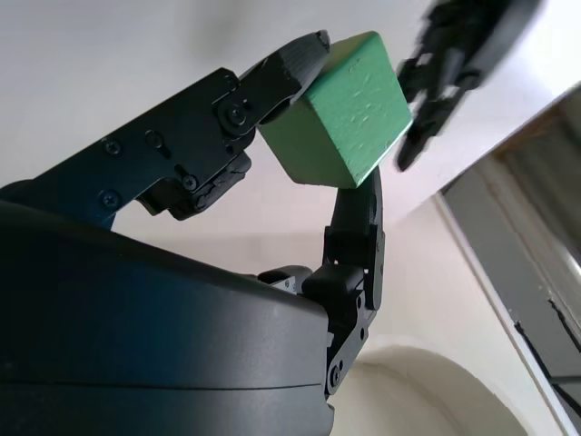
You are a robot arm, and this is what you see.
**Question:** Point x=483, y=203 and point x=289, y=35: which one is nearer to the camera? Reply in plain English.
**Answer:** Point x=289, y=35, by the look of it.

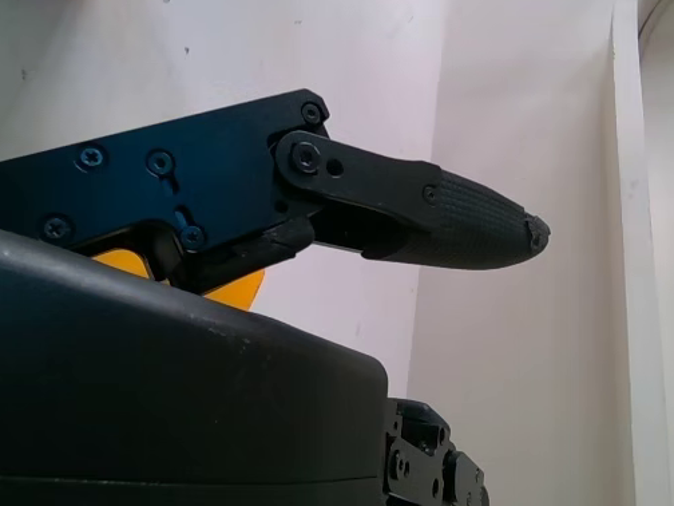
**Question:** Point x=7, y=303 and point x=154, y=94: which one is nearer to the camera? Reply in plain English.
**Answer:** Point x=7, y=303, by the look of it.

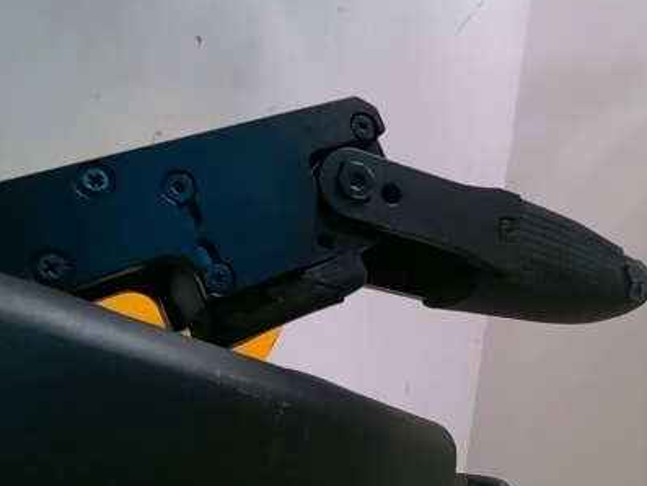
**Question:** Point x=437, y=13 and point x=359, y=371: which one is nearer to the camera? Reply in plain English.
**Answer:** Point x=359, y=371, by the look of it.

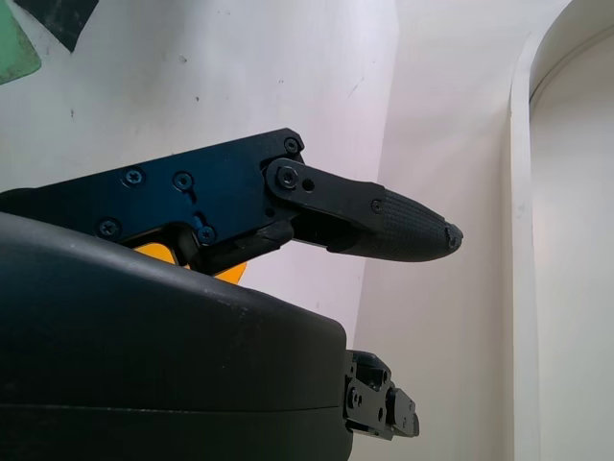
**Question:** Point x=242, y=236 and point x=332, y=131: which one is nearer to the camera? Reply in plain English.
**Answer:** Point x=242, y=236, by the look of it.

